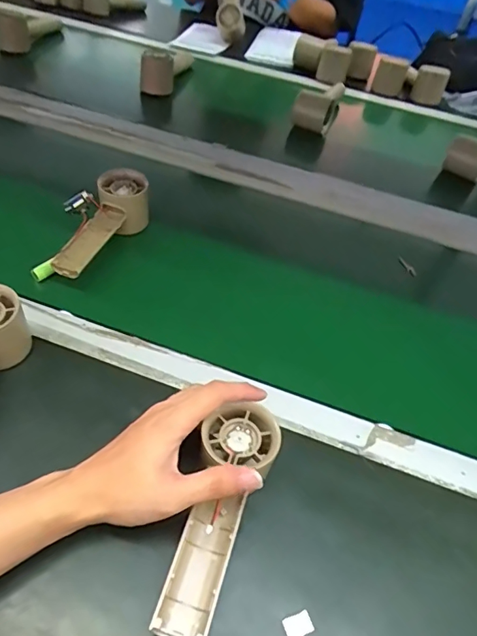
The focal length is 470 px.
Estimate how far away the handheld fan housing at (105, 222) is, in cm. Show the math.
Edge pixels: (137, 170), (75, 279)
True span ≈ 14.0 cm
Span in the image = √((137 − 75)² + (279 − 170)²) = 125 px
Depth = focal length × true span ÷ span in the image = 470 × 14.0 ÷ 125 = 52.6 cm
